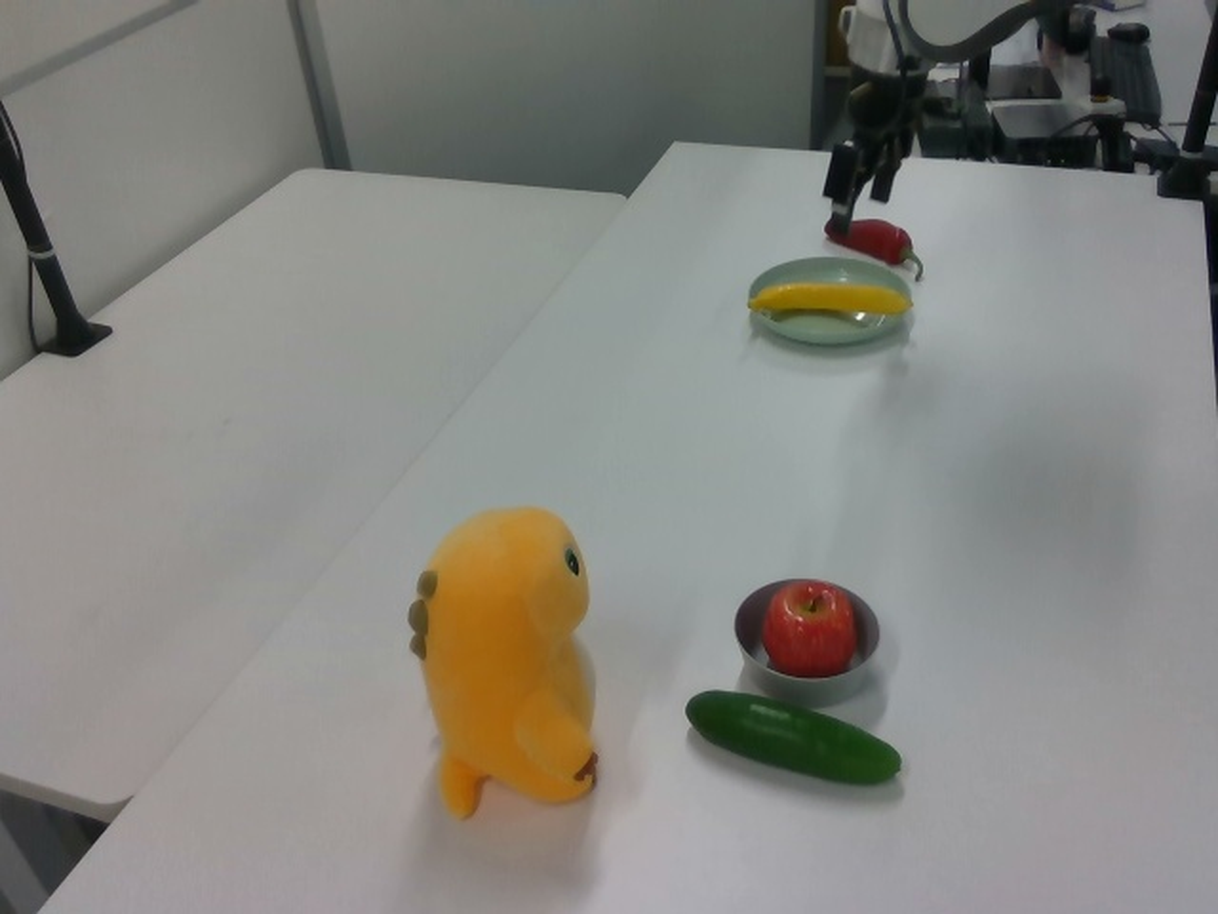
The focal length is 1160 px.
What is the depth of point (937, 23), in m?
0.976
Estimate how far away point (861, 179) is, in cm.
119.5
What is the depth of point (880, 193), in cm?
128.8
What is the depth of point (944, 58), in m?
1.003
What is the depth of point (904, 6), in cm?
99.4
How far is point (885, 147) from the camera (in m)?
1.190
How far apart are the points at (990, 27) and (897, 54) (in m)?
0.153
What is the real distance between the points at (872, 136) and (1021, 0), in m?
0.246
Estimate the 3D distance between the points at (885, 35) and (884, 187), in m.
0.211
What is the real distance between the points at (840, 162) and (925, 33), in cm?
19.7
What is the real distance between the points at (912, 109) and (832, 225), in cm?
14.0
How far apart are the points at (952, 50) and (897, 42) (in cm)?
12.4
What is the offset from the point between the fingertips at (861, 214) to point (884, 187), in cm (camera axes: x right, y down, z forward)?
2.9, -3.3, 1.5
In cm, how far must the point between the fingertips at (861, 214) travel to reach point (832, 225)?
5.7
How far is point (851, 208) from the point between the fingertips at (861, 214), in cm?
5.9
